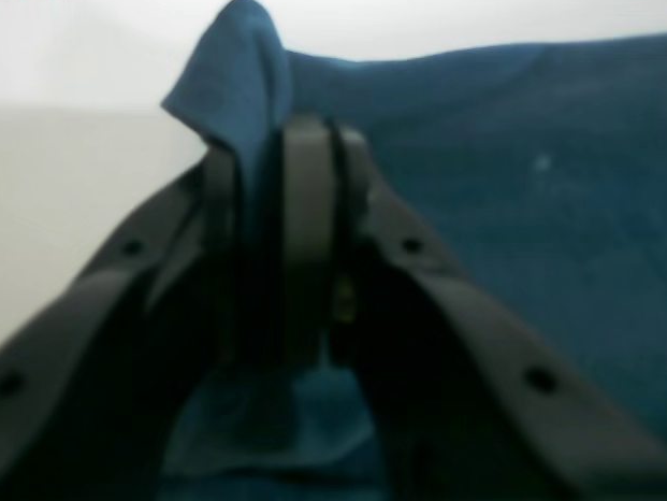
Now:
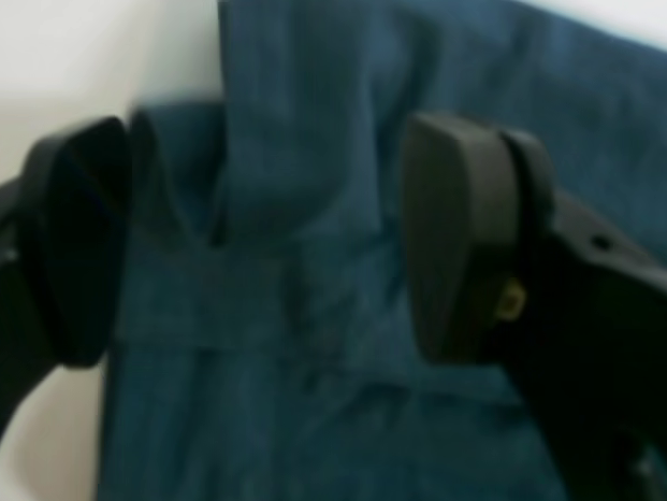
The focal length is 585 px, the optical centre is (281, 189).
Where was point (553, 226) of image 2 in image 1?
on the gripper
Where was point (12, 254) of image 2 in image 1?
on the gripper
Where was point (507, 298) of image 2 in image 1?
on the gripper
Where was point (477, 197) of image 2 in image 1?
on the gripper
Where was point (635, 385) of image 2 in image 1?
on the gripper
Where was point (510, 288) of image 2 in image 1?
on the gripper
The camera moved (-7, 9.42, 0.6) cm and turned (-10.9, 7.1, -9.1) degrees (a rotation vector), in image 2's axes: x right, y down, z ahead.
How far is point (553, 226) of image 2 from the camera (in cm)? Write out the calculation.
Same point in image 1: it moves with the camera, so can't triangulate
Depth by eye ≈ 7.8 cm
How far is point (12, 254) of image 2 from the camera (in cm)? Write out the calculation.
Same point in image 1: it moves with the camera, so can't triangulate
Depth by eye ≈ 7.9 cm
